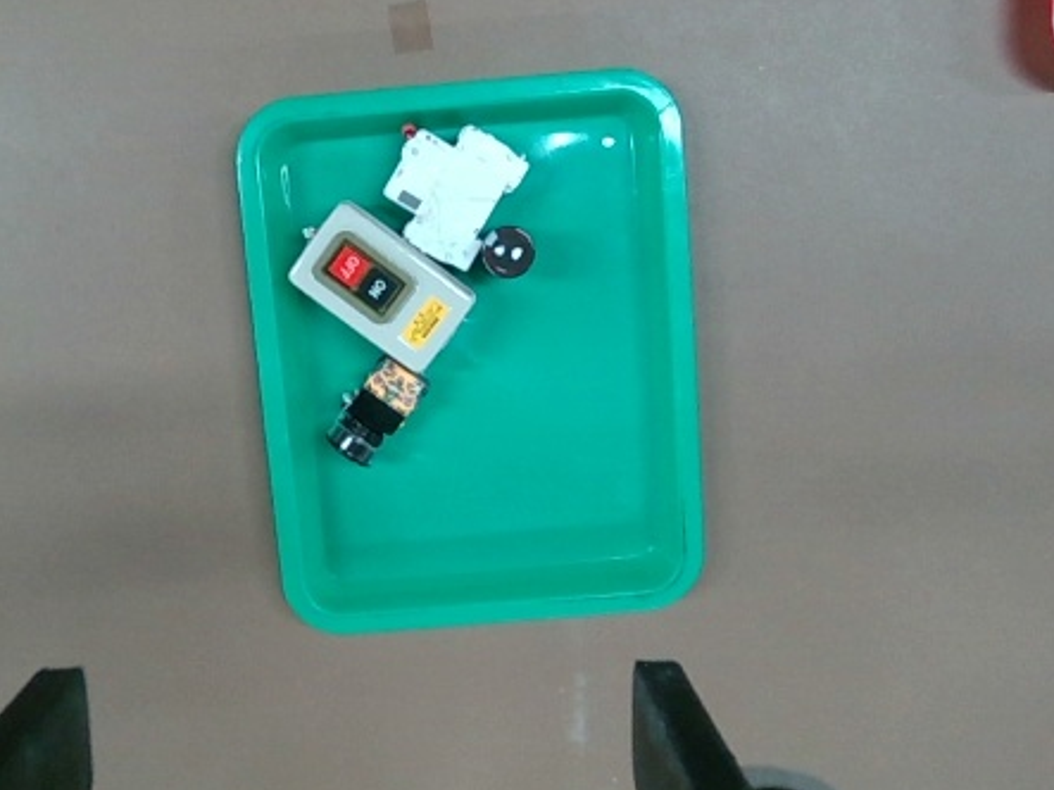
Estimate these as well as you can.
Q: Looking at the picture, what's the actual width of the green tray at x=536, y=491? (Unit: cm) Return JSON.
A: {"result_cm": 26.2}
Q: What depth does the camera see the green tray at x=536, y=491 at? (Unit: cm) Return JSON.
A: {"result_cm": 59.6}
